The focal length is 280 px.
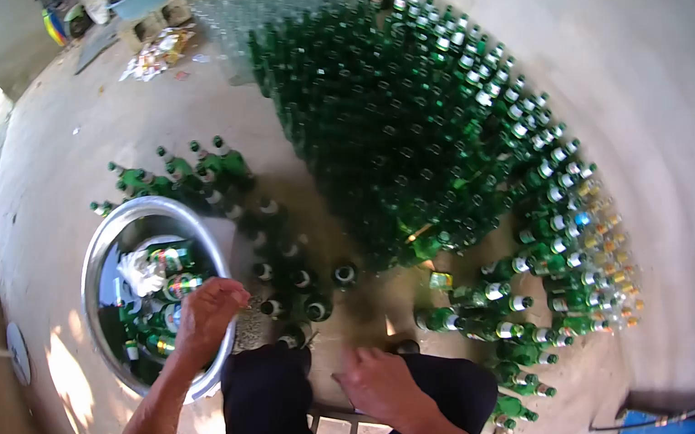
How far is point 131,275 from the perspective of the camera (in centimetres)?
49.8

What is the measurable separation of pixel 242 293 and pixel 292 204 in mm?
497

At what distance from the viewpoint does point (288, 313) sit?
2.361 ft

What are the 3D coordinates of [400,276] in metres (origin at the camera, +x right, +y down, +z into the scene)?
(0.154, 0.173, 0.797)

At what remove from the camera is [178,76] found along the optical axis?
992mm

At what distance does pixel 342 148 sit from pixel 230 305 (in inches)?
20.84

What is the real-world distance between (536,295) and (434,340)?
42.7 cm

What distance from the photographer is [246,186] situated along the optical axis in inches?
31.85

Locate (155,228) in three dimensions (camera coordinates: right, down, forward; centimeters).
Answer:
(-50.1, 3.5, 60.7)

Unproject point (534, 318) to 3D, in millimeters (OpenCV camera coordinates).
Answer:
(654, 358, 767)

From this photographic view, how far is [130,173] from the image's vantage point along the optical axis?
678 mm

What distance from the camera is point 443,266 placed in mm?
835

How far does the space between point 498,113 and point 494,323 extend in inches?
25.78

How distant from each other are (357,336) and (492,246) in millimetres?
539

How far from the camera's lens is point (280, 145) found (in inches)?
37.37

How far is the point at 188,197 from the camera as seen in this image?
64.7cm

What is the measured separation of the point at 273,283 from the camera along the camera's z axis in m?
0.705

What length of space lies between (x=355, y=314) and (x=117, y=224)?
0.693 m
